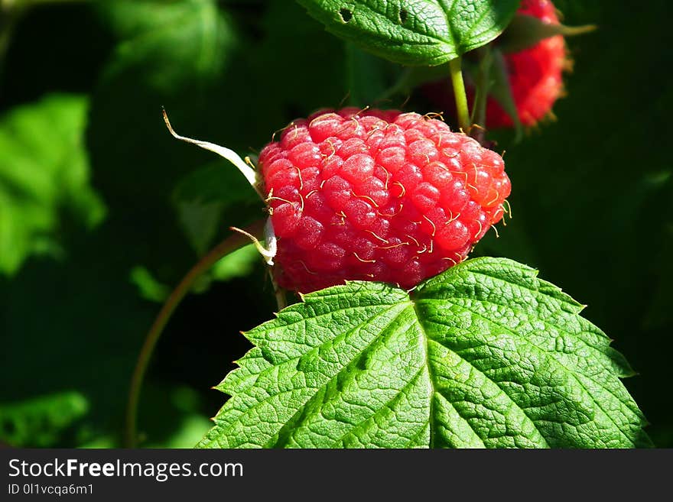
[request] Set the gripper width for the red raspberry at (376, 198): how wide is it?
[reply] ~0.016 metres
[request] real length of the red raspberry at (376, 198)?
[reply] ~0.022 metres
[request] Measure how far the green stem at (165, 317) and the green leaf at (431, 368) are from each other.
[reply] ~0.028 metres
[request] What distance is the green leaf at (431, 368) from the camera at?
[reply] ~0.114 metres
